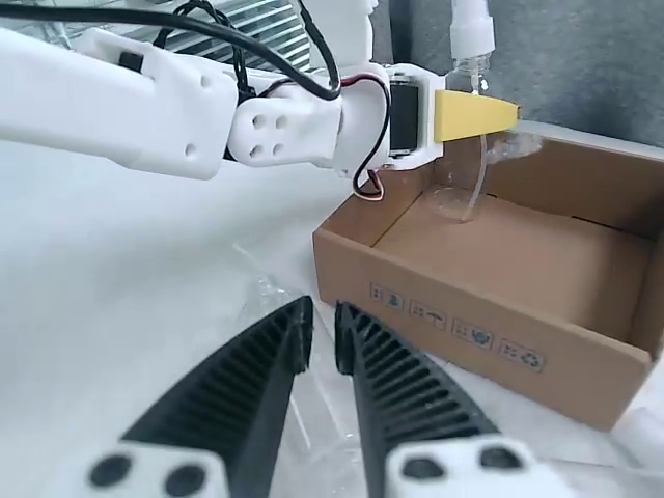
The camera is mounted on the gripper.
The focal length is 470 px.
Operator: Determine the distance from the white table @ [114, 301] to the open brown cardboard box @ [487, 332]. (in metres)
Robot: 0.213
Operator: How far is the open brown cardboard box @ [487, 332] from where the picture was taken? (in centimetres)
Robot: 20.7
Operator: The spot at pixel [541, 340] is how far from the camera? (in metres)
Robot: 0.192
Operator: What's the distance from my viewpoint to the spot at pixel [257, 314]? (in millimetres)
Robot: 265
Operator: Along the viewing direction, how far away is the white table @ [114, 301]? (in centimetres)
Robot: 28.0
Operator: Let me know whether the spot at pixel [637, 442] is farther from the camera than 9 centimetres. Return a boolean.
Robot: true
